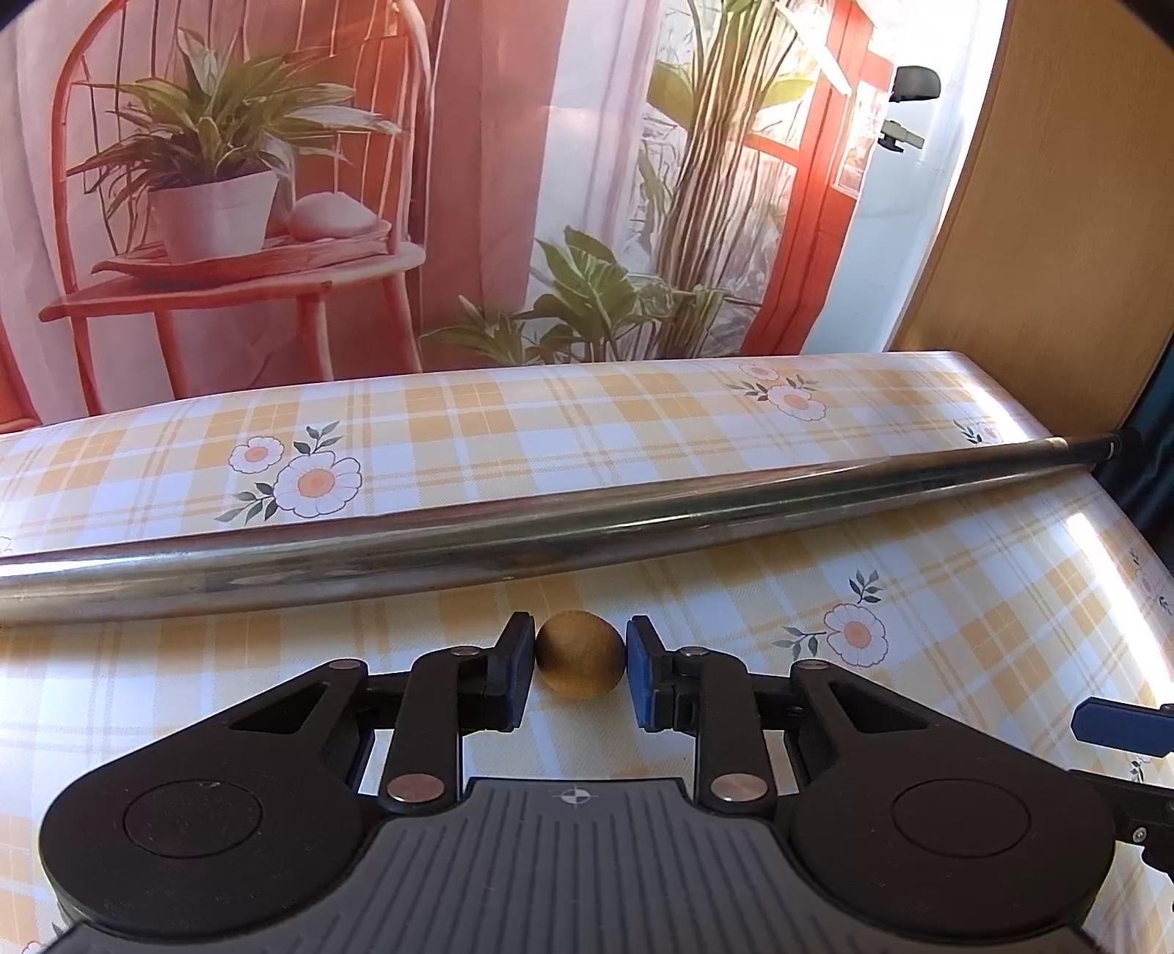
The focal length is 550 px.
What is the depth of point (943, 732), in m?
0.062
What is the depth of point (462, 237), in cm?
50.7
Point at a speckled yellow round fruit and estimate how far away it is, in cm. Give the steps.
Position in the image: (577, 647)
Edges: (579, 610), (579, 699)
Span in pixels = 699 - 610 = 89 px
Physical span: about 2.5 cm
Depth = focal length * physical span / span in pixels = 550 * 2.5 / 89 = 15.4 cm
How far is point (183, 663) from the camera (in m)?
0.143
